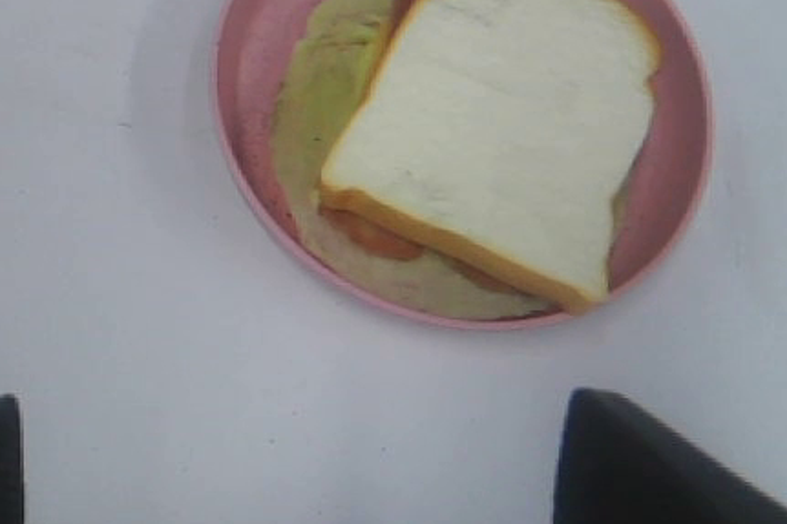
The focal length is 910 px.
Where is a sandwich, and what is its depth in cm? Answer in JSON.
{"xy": [495, 121], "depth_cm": 34.4}
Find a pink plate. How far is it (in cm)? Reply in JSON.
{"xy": [256, 94], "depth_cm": 39.1}
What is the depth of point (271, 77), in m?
0.393
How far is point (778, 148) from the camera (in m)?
0.413
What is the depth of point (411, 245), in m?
0.344
